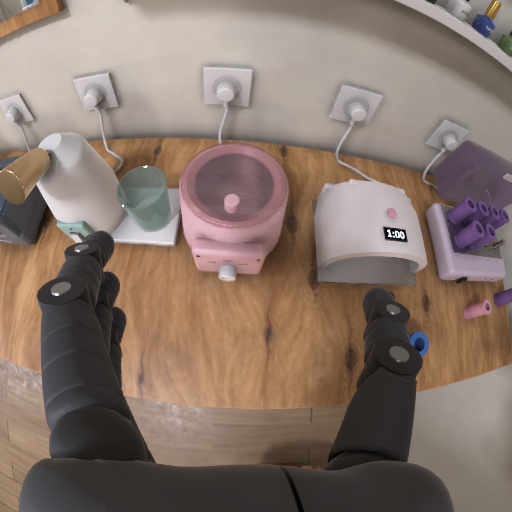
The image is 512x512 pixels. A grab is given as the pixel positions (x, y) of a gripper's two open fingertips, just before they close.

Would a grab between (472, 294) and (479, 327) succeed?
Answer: Yes

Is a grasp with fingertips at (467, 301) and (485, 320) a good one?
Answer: Yes

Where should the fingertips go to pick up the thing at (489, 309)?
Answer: [[474, 299], [478, 322]]

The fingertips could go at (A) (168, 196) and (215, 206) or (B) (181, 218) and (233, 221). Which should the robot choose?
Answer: A

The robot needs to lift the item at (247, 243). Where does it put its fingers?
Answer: [[256, 206], [293, 209]]

